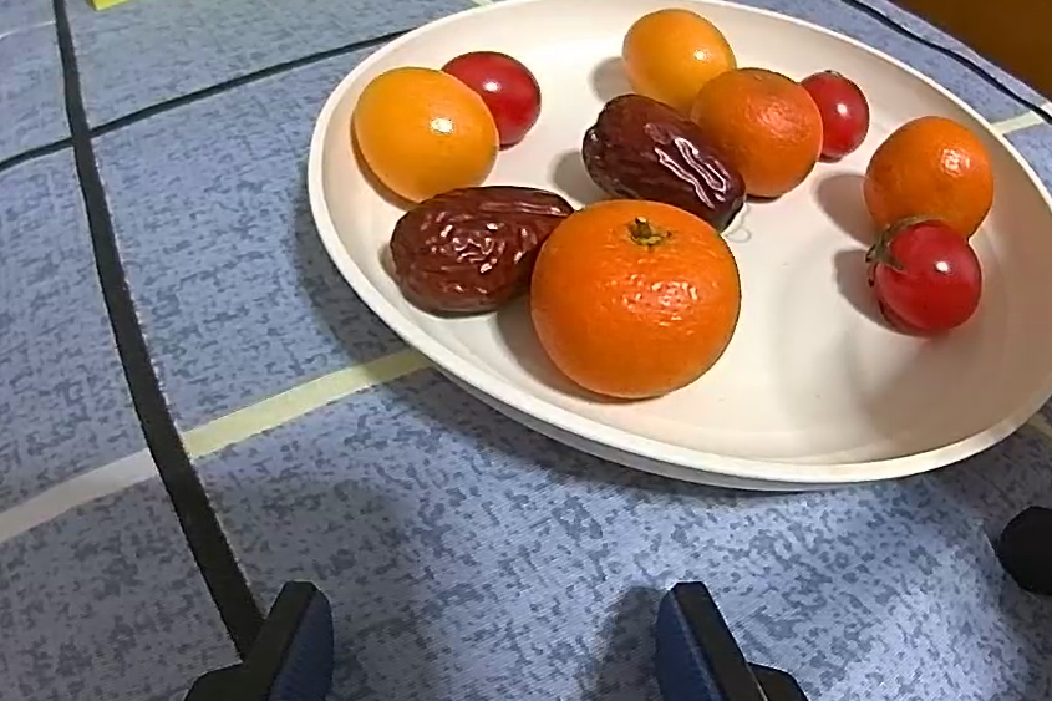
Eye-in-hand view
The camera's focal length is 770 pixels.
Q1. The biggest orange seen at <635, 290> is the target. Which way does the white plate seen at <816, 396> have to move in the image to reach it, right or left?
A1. left

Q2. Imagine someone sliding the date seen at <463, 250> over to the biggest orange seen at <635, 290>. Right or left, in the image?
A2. right

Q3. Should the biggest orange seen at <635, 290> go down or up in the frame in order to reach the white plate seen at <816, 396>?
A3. down

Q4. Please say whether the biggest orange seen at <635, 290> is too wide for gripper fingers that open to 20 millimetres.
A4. yes

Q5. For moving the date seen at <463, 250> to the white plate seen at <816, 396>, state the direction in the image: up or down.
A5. down

